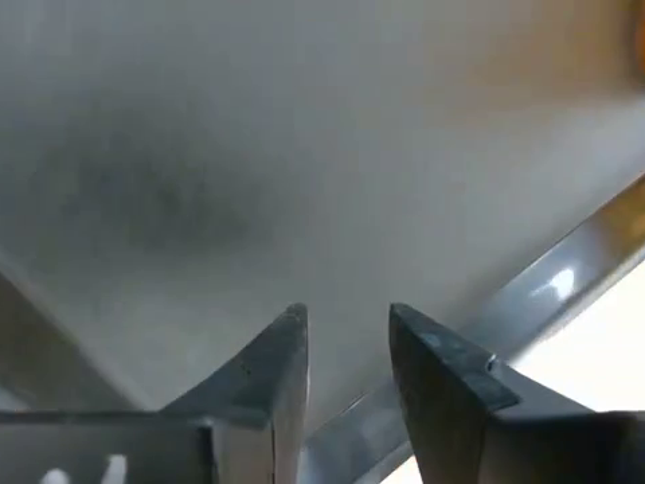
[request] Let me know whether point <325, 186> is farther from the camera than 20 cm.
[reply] No.
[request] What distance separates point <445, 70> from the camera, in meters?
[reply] 0.146
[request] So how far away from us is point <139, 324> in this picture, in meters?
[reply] 0.130
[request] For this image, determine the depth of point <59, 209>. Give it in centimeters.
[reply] 11.3
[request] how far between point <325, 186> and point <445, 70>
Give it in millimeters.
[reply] 56
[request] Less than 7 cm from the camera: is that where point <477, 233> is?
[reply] No.
